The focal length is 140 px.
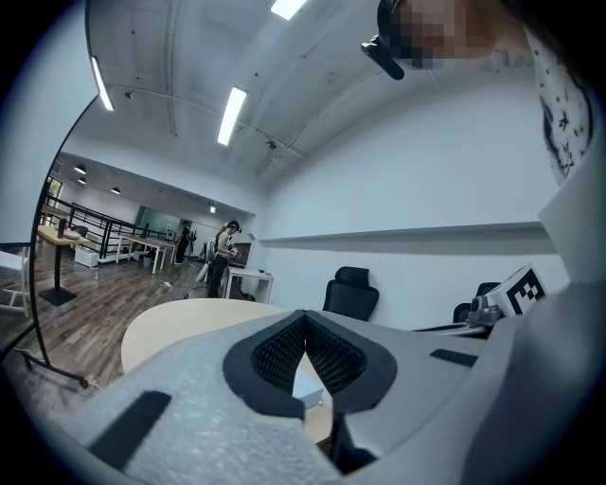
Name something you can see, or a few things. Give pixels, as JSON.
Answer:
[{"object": "folder", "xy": [308, 389]}]

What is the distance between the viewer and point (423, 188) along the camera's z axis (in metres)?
0.847

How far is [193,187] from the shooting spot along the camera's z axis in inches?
107.54

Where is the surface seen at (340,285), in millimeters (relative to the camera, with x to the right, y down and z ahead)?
(369, 441, 1304)

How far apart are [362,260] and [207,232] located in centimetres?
545.3

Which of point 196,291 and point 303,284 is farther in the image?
point 196,291

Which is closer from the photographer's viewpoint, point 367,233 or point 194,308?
point 194,308

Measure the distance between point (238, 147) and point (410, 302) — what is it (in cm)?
366.0

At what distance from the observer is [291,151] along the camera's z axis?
2337 millimetres

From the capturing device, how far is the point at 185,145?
253.1 centimetres

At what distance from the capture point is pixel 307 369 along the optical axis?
0.392 m

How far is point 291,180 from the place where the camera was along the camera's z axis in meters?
2.759

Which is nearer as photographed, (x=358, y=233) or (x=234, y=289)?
(x=358, y=233)

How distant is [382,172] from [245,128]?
237.9 cm

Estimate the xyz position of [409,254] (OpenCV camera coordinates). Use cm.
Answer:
(83.6, 11.6, 95.6)

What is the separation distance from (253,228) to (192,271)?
2802mm

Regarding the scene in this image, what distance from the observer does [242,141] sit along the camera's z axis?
94.50 inches

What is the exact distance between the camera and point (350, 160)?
5.085 ft
